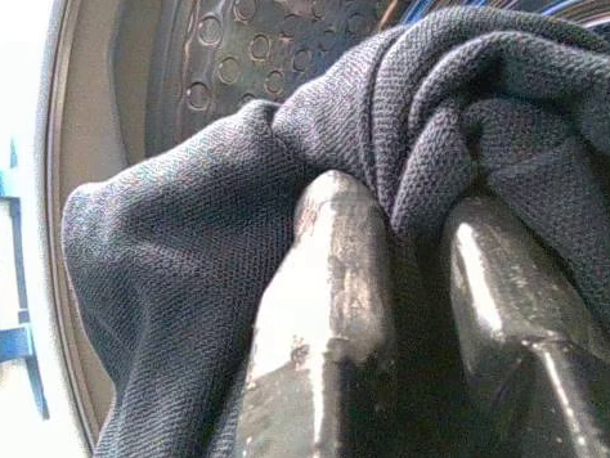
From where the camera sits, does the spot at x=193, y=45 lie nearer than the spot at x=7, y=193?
no
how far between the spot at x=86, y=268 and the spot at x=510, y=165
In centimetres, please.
It comes to 8 cm.
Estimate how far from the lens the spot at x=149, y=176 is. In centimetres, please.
10 cm.
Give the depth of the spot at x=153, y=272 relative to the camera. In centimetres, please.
10 cm, roughly.
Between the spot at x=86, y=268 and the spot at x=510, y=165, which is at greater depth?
The spot at x=86, y=268 is the farther one.
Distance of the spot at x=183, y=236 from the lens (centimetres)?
10 cm.
